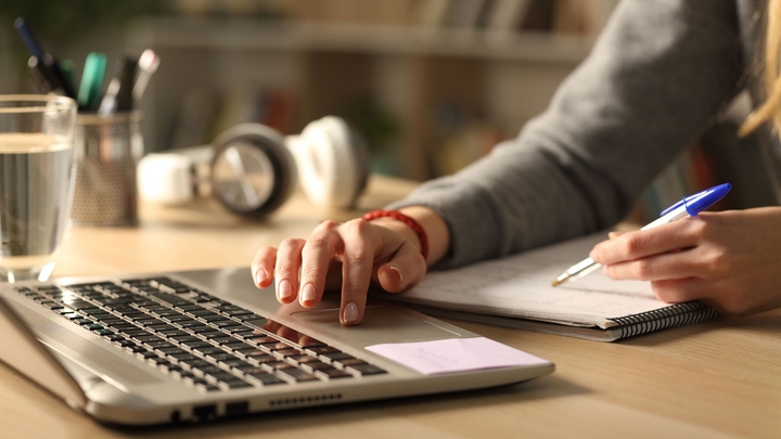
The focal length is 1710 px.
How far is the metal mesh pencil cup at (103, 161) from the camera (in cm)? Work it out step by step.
Edge pixels: (113, 113), (106, 226)
Actual size ≈ 10.0 cm
Size in the image = sqrt((113 - 106)^2 + (226 - 113)^2) = 113 px
Distance = focal length * actual size / size in the image = 1710 * 10.0 / 113 = 151.3 cm
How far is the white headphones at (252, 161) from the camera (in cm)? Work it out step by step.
Edge pixels: (137, 181), (368, 161)
Actual size ≈ 21.5 cm
Size in the image = sqrt((368 - 137)^2 + (181 - 161)^2) = 232 px
Distance = focal length * actual size / size in the image = 1710 * 21.5 / 232 = 158.5 cm
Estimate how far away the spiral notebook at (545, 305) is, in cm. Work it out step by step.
Edge pixels: (380, 293), (717, 314)
Actual size ≈ 23.1 cm
Size in the image = sqrt((717 - 380)^2 + (314 - 293)^2) = 338 px
Distance = focal length * actual size / size in the image = 1710 * 23.1 / 338 = 116.9 cm
